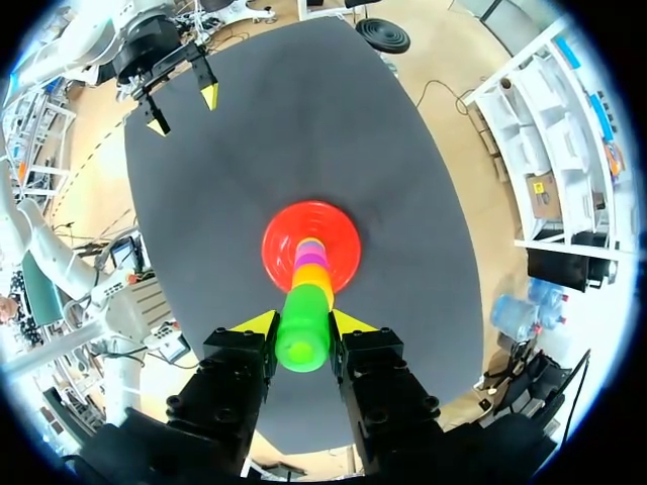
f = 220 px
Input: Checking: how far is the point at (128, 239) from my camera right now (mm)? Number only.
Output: 822
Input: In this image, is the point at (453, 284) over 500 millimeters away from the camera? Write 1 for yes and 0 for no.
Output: 0
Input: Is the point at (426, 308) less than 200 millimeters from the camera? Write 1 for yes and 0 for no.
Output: 0
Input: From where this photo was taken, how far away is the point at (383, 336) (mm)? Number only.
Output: 81
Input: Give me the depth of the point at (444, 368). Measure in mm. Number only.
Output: 372
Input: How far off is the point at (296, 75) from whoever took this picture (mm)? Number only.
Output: 357
